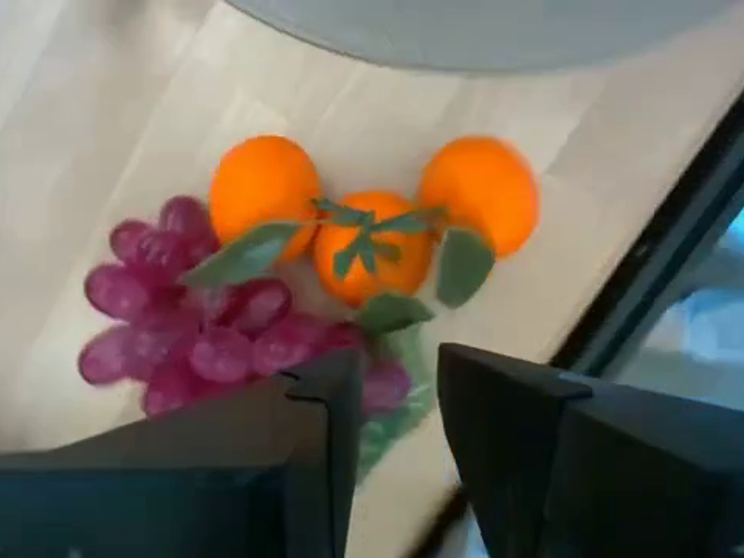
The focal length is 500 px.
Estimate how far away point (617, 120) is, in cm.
19.6
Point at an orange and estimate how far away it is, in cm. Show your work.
Location: (267, 179)
Edges: (210, 198), (315, 171)
Apparent span = sqrt((315 - 210)^2 + (198 - 171)^2) = 108 px
Real span ≈ 3.7 cm
Distance from the camera = focal length * real span / apparent span = 500 * 3.7 / 108 = 17.1 cm
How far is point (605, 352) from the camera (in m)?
0.21
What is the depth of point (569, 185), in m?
0.20
